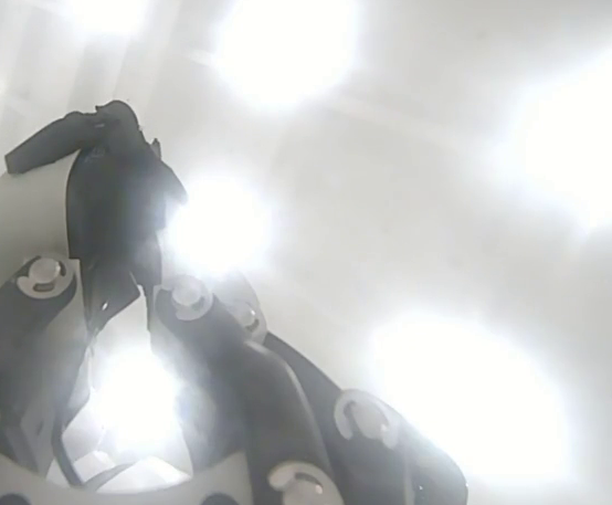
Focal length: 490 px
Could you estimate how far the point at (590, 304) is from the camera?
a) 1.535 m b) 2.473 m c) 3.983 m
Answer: c
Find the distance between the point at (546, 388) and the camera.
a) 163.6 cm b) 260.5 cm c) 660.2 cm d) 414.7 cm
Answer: d
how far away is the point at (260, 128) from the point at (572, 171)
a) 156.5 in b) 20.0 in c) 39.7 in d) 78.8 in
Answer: d
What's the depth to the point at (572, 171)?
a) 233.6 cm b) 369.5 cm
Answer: b
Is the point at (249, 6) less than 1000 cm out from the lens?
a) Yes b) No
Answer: a
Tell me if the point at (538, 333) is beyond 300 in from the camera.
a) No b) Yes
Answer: a
